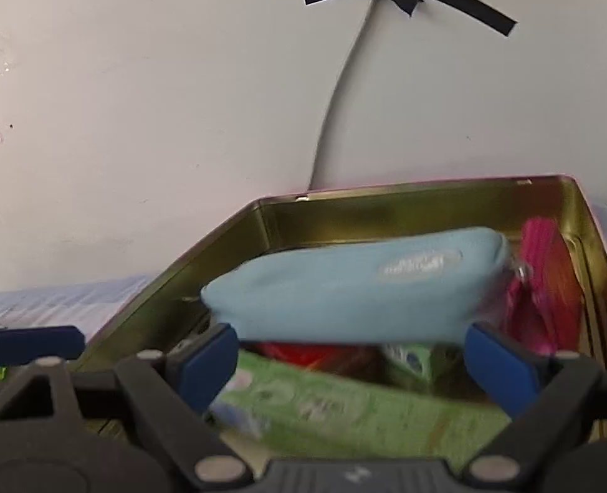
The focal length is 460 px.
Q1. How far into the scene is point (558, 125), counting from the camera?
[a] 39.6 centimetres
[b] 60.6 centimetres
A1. [a]

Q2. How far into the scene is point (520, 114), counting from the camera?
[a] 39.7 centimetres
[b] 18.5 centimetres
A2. [a]

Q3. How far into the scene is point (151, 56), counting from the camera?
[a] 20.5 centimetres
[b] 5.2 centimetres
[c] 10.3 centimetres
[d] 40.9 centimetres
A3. [d]

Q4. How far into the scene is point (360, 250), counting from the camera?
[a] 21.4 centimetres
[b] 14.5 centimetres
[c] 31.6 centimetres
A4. [c]

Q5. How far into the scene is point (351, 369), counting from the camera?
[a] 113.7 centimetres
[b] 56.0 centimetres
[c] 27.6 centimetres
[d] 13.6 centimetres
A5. [c]

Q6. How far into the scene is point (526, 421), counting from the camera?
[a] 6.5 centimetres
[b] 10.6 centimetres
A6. [a]

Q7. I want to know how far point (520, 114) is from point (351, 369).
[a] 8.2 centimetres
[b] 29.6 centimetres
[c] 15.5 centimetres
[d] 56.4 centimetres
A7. [b]

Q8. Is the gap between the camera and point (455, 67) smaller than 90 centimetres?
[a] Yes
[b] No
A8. [a]

